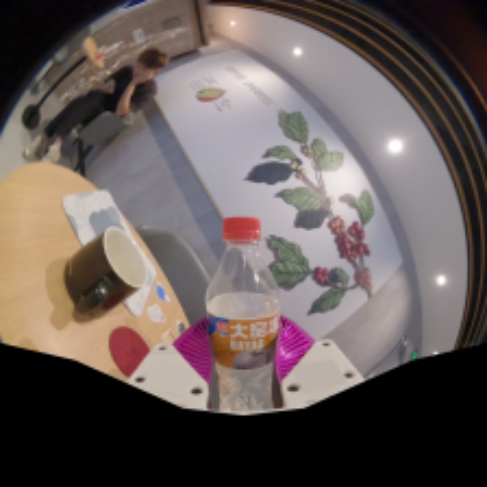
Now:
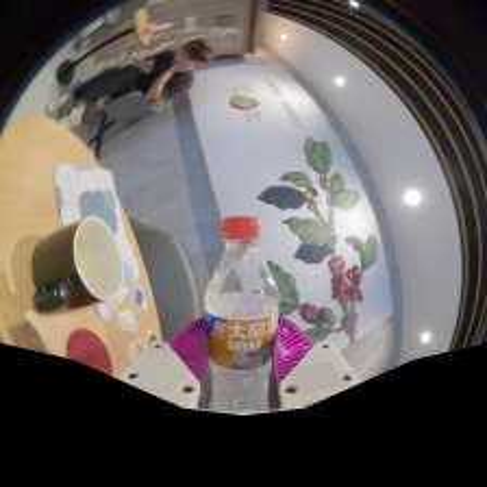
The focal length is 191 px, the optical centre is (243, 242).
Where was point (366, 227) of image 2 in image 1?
[356, 183]
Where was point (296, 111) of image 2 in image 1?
[263, 90]
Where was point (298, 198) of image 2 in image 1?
[285, 170]
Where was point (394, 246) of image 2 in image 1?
[389, 196]
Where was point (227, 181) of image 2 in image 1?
[214, 171]
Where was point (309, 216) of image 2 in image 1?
[299, 184]
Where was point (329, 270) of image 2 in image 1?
[331, 231]
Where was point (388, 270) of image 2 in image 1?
[388, 220]
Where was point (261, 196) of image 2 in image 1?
[250, 177]
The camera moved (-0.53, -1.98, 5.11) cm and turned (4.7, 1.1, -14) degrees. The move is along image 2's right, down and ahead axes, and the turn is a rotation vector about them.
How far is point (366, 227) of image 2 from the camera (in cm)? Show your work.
In image 1: (356, 183)
Lens distortion: too large to triangulate
Depth by eye ≈ 125.5 cm
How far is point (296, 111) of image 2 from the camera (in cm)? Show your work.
In image 1: (263, 90)
Lens distortion: too large to triangulate
Depth by eye ≈ 135.6 cm
